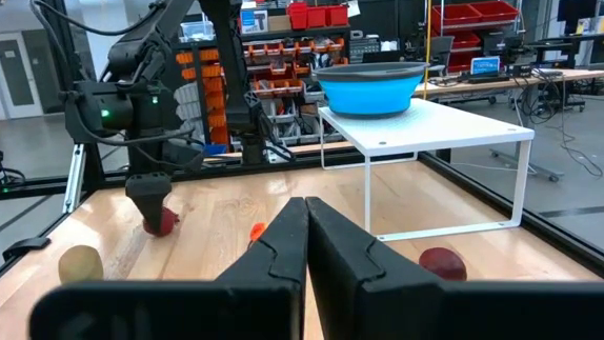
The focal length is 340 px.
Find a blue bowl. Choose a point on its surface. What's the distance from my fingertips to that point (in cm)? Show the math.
Where the fingertips would meet: pixel (302, 210), depth ≈ 10.9 cm
Blue bowl: pixel (369, 88), depth ≈ 53.1 cm
Ahead = object depth - fingertip depth = 53.1 - 10.9 = 42.2 cm
Right of the fingertips ≈ 14.6 cm
Down from the fingertips ≈ -11.8 cm
Distance = sqrt(ahead^2 + right^2 + down^2) = sqrt(42.2^2 + 14.6^2 + (-11.8)^2) = 46.2 cm
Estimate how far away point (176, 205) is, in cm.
63.7
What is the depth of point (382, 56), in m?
2.26
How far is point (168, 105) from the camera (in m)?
0.50
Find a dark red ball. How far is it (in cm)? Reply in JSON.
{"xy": [440, 260], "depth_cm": 35.2}
